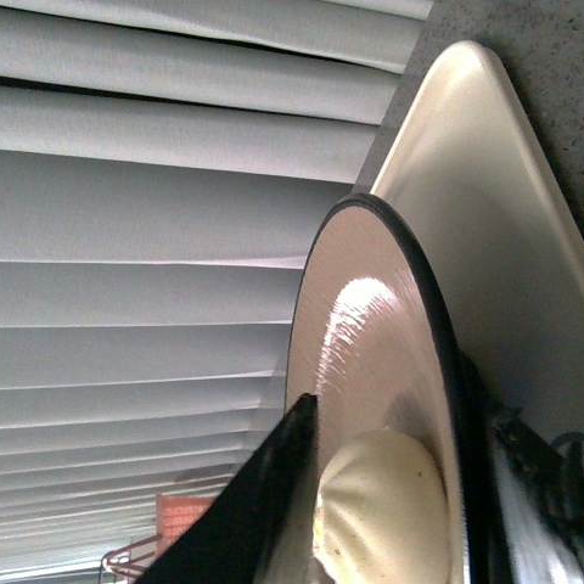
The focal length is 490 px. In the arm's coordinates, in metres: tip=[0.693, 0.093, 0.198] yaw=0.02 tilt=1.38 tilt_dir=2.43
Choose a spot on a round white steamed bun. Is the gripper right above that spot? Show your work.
Round white steamed bun: pixel (382, 510)
Going straight down, the gripper lands at: (449, 406)
Gap right in the picture ≈ -0.045 m
Gap up in the picture ≈ -0.032 m
Picture right, in the arm's axes = (cos(yaw), sin(yaw)) = (cos(0.02), sin(0.02)) = (1.000, 0.020)
Picture up, in the arm's axes = (-sin(yaw), cos(yaw)) = (-0.020, 1.000)
Move = gap right · picture right + gap up · picture up = -0.045 · (1.000, 0.020) + (-0.032) · (-0.020, 1.000) = (-0.044, -0.033) m
Target = tip + move = (0.693, 0.093) + (-0.044, -0.033) = (0.649, 0.060) m
Length of the move = √((-0.044)² + (-0.033)²) = 0.055 m
Lined up (within 0.02 m)? 0.055 ≥ 0.02, so no
